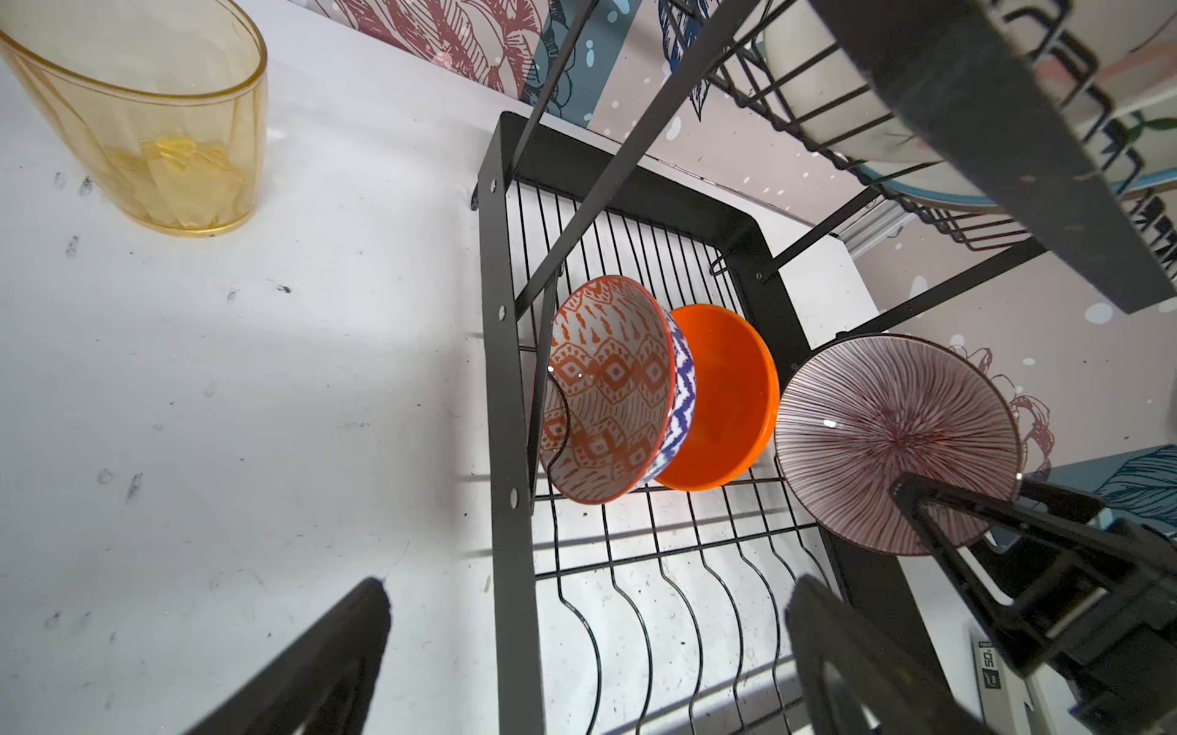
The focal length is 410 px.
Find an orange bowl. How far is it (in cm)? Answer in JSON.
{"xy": [737, 399], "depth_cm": 25.5}
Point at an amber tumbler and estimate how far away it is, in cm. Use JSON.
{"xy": [169, 133], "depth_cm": 16.8}
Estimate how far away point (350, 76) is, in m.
0.329
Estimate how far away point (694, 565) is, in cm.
28.9
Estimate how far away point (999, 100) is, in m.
0.083
